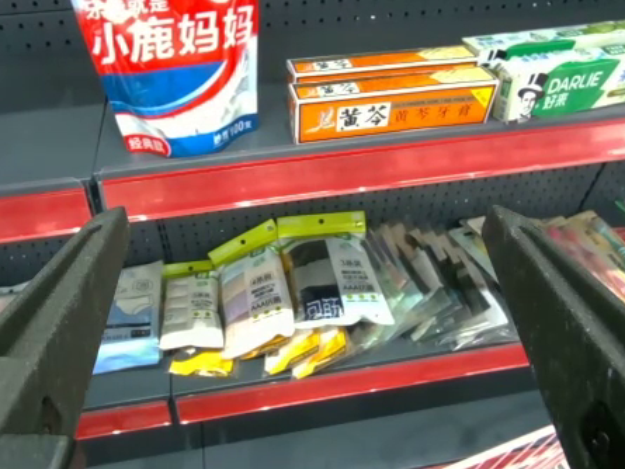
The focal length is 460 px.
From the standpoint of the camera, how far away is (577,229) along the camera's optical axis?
1041mm

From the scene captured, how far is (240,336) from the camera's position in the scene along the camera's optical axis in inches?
28.00

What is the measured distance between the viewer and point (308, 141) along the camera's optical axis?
1.371ft

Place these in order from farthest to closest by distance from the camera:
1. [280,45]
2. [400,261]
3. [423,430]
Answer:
[423,430] → [400,261] → [280,45]

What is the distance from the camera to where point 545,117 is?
0.475 m

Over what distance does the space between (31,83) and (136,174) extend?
0.252m

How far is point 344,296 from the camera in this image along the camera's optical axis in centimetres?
71.6

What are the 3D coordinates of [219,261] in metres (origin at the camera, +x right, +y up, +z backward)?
(-0.168, -0.049, -0.827)

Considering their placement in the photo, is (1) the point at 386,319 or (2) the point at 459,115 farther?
(1) the point at 386,319

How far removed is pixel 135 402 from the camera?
668 mm

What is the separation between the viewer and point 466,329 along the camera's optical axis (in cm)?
81.0

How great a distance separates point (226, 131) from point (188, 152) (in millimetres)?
38

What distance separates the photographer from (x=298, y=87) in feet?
1.339

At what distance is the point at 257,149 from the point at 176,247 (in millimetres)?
475

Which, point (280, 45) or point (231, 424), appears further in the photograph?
point (231, 424)

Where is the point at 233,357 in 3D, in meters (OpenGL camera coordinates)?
(-0.123, -0.191, -0.709)

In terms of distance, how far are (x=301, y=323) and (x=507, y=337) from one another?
14.90 inches

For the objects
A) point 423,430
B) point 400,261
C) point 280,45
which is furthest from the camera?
point 423,430

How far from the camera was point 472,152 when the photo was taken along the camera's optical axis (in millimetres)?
452

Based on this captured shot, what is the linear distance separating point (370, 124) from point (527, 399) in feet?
3.644

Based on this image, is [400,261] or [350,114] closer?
[350,114]

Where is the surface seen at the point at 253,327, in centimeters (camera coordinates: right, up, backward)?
(-9.2, -14.4, -70.7)

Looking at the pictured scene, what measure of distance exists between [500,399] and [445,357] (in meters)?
0.572
